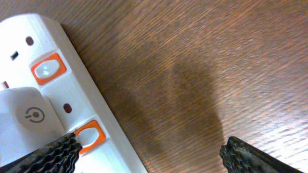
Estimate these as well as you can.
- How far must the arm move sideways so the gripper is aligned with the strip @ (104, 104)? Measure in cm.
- Something like 3.6cm to the left.
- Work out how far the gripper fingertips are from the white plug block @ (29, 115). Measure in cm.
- I'd put it at 6.9cm.
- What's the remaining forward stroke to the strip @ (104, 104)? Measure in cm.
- That'd be 2.9cm.
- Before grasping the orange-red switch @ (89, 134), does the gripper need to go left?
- yep
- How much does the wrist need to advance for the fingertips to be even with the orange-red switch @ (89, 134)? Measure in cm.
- The orange-red switch @ (89, 134) is 0.9cm ahead.
